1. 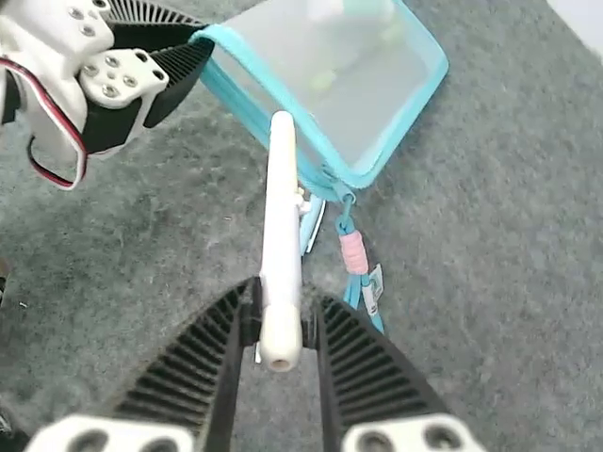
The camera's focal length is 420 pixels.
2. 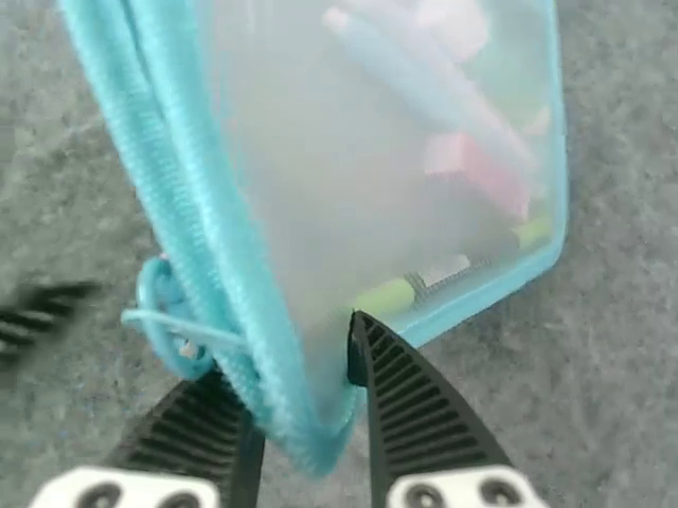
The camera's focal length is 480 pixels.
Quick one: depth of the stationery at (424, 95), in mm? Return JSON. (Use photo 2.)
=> {"answer_mm": 198}
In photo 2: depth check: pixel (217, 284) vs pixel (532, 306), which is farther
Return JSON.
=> {"answer": "pixel (532, 306)"}
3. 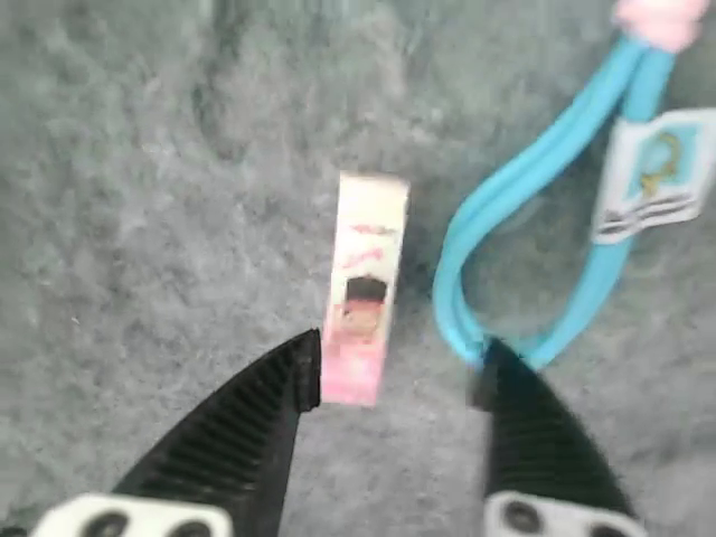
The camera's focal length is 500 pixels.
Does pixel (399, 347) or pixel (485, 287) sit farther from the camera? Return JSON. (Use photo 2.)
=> {"answer": "pixel (485, 287)"}
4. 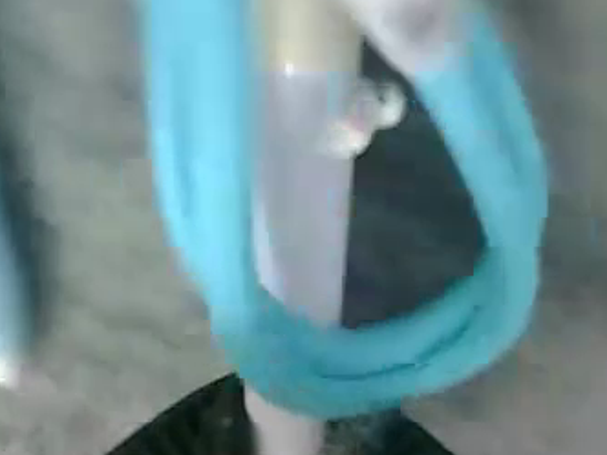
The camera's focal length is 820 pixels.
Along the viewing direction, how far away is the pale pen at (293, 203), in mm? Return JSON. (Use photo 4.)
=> {"answer_mm": 98}
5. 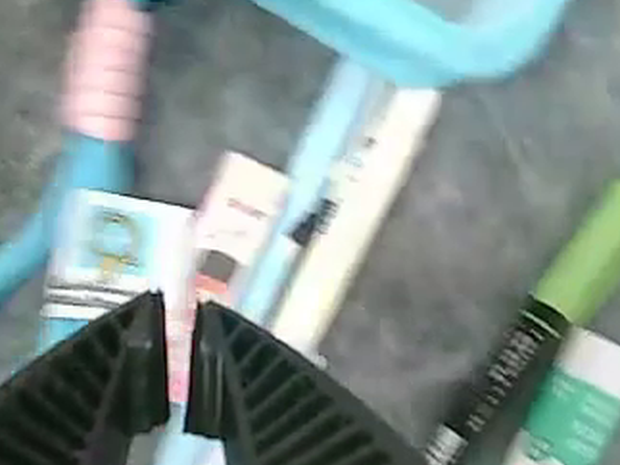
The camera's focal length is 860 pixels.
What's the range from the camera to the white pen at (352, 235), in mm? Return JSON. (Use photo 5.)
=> {"answer_mm": 219}
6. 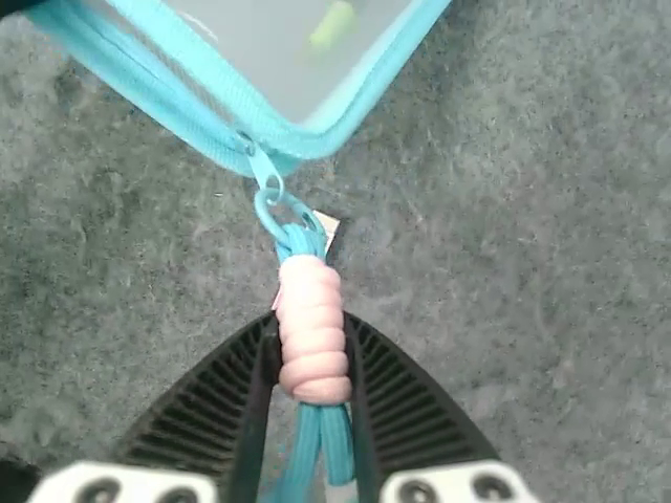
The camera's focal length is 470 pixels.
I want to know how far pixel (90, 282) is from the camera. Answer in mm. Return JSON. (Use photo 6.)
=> {"answer_mm": 264}
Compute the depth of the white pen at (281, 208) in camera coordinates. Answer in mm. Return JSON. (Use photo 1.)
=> {"answer_mm": 156}
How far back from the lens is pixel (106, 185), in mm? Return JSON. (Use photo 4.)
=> {"answer_mm": 115}
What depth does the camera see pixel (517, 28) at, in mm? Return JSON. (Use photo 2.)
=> {"answer_mm": 225}
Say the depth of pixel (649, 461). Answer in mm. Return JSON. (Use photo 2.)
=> {"answer_mm": 241}
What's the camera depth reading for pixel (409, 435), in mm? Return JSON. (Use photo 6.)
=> {"answer_mm": 89}
